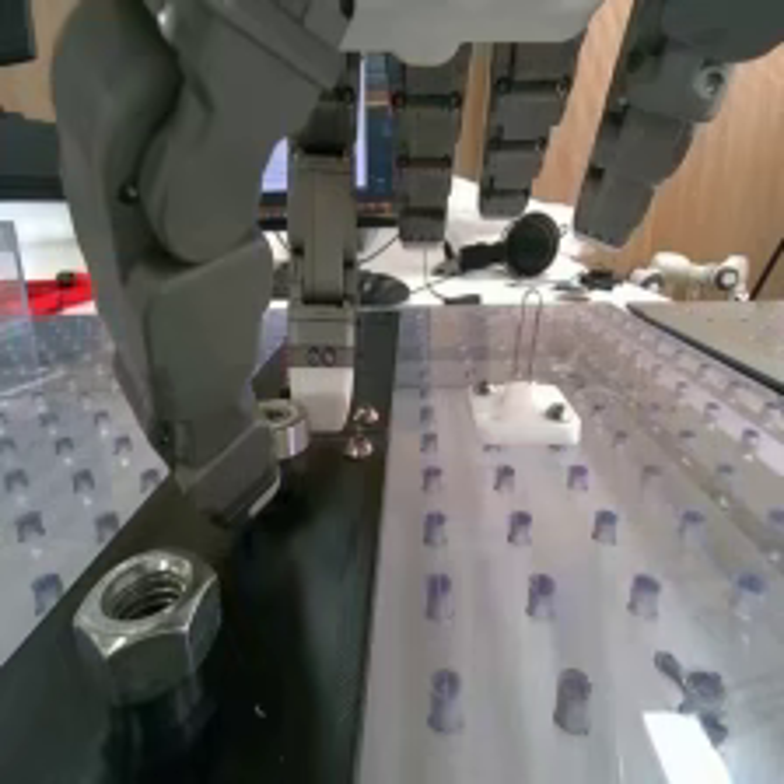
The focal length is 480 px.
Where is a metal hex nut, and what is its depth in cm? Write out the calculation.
Location: (148, 628)
Opposite edges: (115, 567), (187, 675)
Span in pixels = sqrt((187 - 115)**2 + (675 - 567)**2) = 130 px
Real span ~ 2.0 cm
Distance = focal length * real span / span in pixels = 480 * 2.0 / 130 = 7.4 cm
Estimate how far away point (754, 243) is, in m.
2.51
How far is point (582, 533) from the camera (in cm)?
13.3
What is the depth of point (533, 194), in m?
2.37
